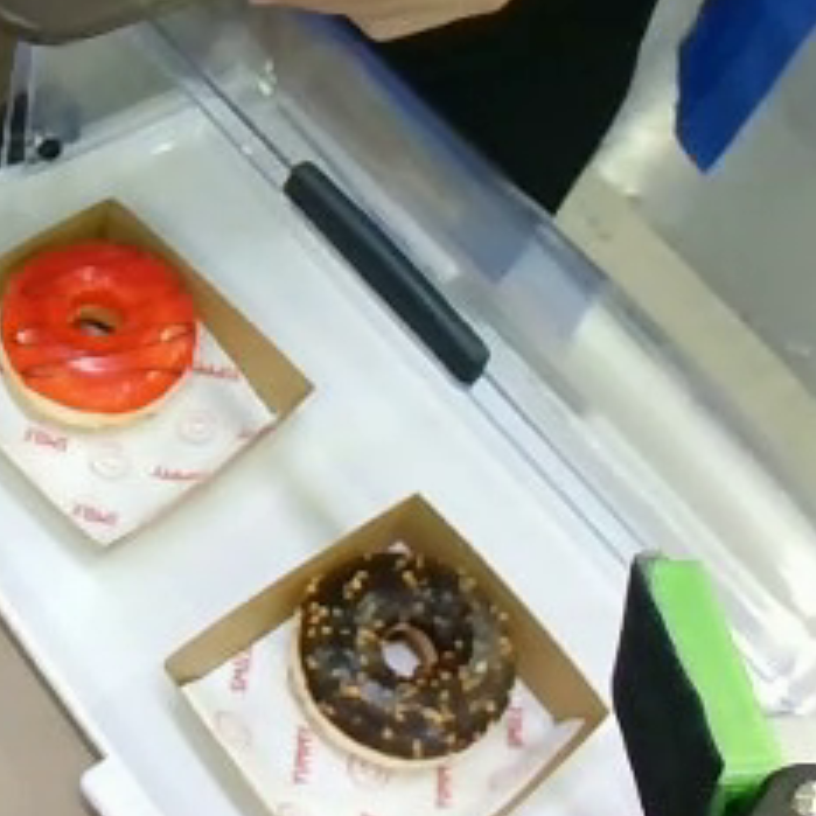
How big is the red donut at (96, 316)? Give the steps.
Actual size ≈ 8.6 cm
Opposite edges: (1, 334), (194, 334)
Apparent size = 194 − 1 = 193 px
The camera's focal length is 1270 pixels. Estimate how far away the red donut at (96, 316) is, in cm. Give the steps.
Depth = focal length × actual size ÷ apparent size = 1270 × 8.6 ÷ 193 = 56.6 cm
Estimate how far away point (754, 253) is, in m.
2.069
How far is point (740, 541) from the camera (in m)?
0.379
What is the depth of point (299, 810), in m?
0.465
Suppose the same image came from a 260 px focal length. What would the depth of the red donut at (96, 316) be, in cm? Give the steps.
Depth = focal length × actual size ÷ apparent size = 260 × 8.6 ÷ 193 = 11.6 cm
